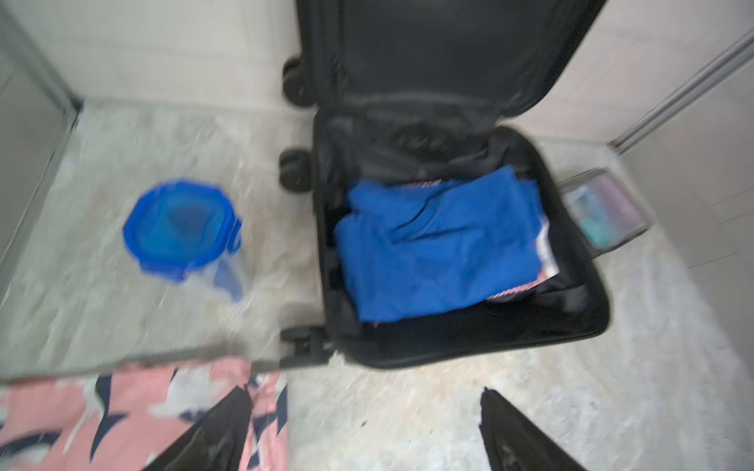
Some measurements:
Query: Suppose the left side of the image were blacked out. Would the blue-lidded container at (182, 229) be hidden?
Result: yes
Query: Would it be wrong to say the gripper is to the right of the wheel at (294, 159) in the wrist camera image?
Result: no
